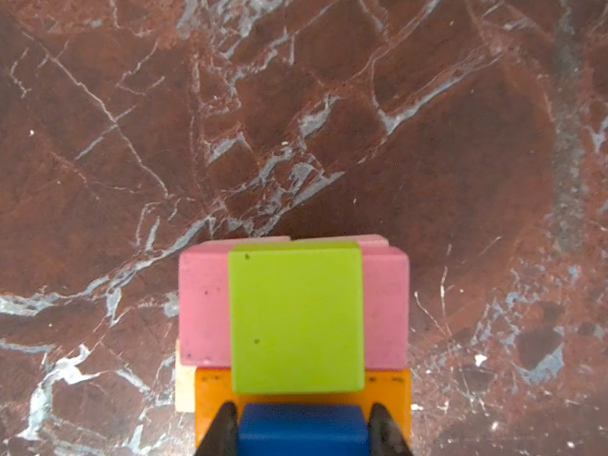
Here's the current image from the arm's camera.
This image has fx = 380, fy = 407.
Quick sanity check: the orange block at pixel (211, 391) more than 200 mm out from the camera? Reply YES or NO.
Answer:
NO
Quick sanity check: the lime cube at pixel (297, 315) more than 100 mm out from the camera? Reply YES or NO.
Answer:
NO
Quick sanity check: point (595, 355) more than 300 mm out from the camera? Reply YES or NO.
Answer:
NO
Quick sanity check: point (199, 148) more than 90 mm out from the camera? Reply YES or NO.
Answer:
YES
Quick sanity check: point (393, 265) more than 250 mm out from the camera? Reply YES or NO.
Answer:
NO
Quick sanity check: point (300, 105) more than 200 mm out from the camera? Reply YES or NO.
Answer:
NO
